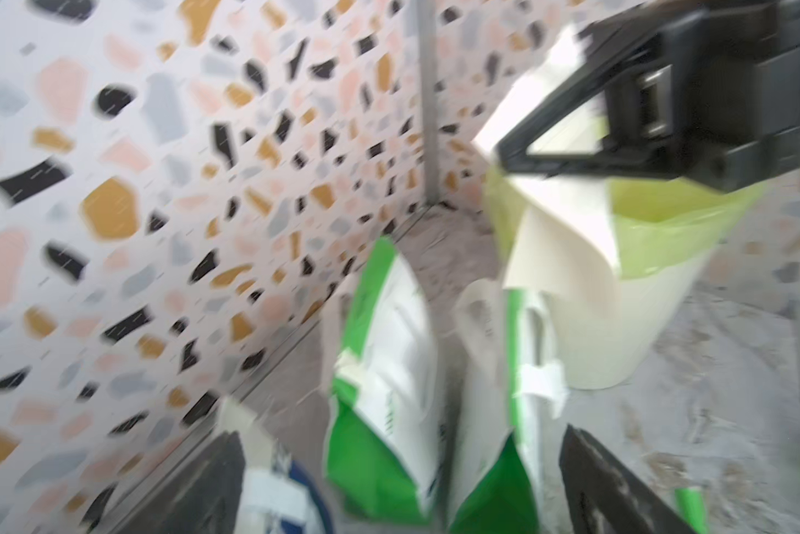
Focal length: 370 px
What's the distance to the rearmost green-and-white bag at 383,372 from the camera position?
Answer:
In camera coordinates, the rearmost green-and-white bag at 383,372 has a depth of 33.9 centimetres.
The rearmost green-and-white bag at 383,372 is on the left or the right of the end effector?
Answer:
With respect to the fingers, the rearmost green-and-white bag at 383,372 is located on the left.
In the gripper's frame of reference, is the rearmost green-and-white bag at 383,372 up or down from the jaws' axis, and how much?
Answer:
The up/down move of the end effector in its own frame that lines it up with the rearmost green-and-white bag at 383,372 is 16.5 centimetres down.
